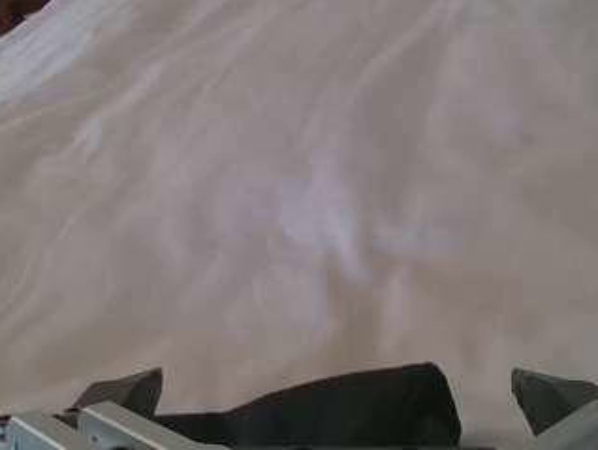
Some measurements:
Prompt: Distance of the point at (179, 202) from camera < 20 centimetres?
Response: No.

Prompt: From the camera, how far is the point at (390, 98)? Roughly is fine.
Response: Approx. 44 centimetres.

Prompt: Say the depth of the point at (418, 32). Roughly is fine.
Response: Approx. 50 centimetres.

